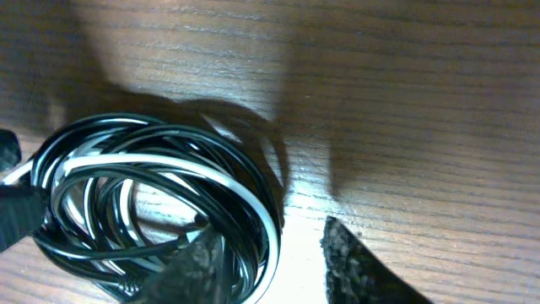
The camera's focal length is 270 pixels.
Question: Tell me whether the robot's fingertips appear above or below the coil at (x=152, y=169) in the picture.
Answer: Below.

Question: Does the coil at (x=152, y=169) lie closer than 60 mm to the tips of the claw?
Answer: Yes.

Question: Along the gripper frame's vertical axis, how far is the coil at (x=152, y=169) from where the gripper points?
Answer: Up 26 mm.

